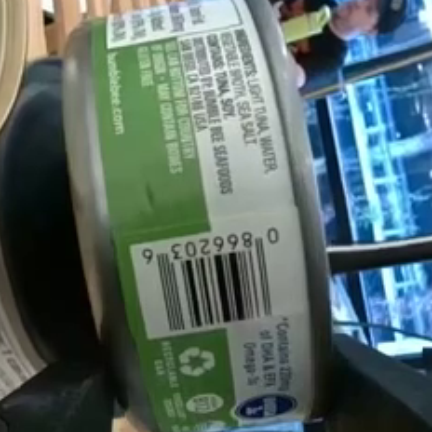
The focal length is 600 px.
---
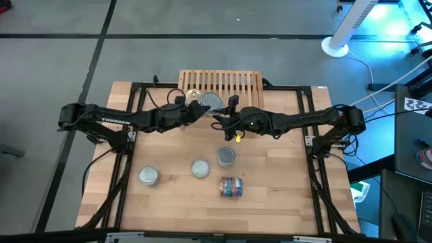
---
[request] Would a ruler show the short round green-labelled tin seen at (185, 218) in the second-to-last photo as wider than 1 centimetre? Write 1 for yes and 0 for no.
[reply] 1
